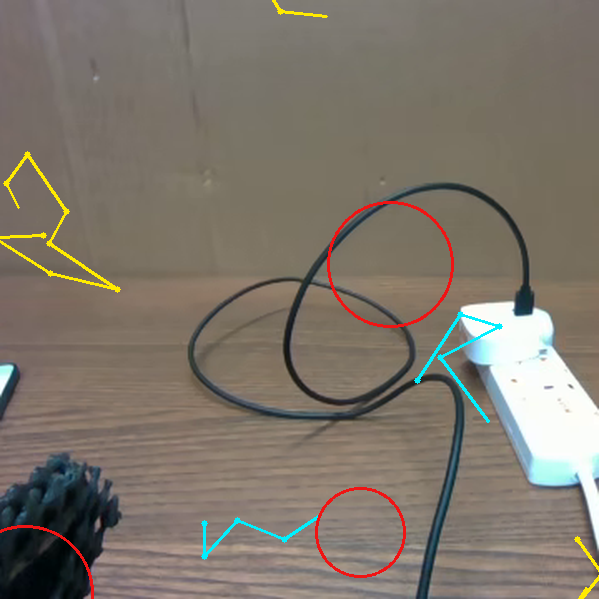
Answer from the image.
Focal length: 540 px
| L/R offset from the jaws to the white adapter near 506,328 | right: 9.9 cm |
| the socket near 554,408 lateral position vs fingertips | right: 12.3 cm |
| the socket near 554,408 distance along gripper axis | 23.6 cm |
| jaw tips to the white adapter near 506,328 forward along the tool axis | 29.6 cm |
